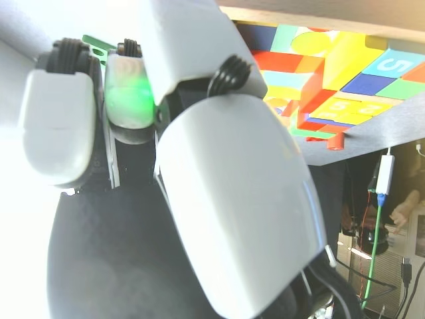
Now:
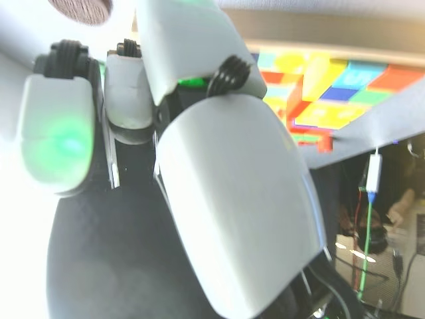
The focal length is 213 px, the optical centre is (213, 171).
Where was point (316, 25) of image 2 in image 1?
out of view
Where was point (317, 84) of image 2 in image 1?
[344, 70]
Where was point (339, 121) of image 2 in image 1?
[359, 116]
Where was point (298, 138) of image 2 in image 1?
[308, 134]
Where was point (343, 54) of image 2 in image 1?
[383, 31]
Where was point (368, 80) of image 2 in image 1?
[406, 68]
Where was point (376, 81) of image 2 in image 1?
[414, 70]
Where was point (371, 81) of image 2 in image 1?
[409, 69]
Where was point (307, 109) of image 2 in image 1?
[326, 100]
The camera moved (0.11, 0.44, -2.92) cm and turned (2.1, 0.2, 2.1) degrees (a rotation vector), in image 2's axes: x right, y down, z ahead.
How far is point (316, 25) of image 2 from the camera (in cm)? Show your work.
Same point in image 1: out of view, so can't triangulate
Depth by eye ≈ 14.7 cm
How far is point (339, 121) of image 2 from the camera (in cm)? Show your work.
Same point in image 1: (359, 116)
Lens distortion: too large to triangulate
Depth by eye ≈ 25.6 cm
